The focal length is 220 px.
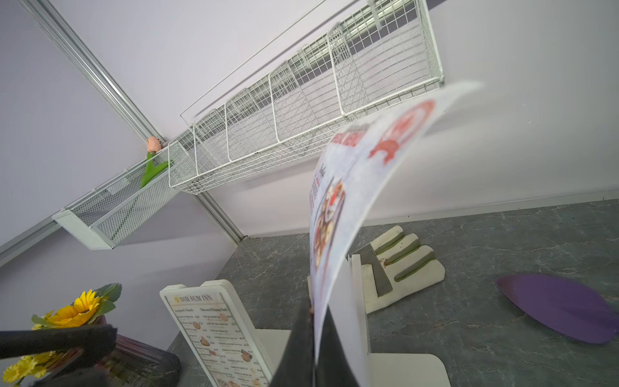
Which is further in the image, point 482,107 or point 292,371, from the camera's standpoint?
point 482,107

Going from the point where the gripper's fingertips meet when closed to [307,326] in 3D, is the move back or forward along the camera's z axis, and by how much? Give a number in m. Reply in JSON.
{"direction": "back", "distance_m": 0.020}

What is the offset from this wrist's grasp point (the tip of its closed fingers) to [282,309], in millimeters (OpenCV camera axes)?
(-64, 198, 383)

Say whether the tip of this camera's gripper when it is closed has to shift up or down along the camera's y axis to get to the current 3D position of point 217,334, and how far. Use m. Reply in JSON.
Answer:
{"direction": "down", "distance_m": 0.157}

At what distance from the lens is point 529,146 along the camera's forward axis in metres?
0.352

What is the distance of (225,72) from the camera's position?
0.469 m

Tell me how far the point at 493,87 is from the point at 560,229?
0.230 meters

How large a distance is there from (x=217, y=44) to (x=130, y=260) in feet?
1.826

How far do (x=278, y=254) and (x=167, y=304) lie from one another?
12.12 inches

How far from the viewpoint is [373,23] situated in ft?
1.079

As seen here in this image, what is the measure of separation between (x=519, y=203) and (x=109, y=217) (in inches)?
31.37

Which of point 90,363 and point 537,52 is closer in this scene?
point 90,363

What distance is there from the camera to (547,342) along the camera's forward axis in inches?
10.03

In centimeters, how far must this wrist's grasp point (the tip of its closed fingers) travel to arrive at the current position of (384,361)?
30.6

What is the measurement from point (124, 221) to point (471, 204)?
0.728 m

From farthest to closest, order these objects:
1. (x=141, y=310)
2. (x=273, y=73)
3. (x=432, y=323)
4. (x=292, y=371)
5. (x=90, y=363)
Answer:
(x=141, y=310)
(x=273, y=73)
(x=432, y=323)
(x=90, y=363)
(x=292, y=371)

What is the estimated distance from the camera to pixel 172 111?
0.589 meters

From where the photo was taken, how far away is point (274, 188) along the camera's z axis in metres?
0.620

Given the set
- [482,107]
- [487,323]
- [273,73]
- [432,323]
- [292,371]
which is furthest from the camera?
[273,73]

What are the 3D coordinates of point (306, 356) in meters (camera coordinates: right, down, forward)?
(-0.001, 0.046, 0.064)

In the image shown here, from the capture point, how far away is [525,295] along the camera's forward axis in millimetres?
288

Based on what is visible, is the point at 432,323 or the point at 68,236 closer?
the point at 432,323

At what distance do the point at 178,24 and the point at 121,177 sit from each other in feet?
1.270

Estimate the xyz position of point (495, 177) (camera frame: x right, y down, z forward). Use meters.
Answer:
(0.335, -0.017, 0.395)

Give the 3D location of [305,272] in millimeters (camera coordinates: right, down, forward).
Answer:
(-14, 190, 526)

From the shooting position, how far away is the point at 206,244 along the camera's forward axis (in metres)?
0.752

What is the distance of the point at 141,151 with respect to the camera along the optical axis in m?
0.644
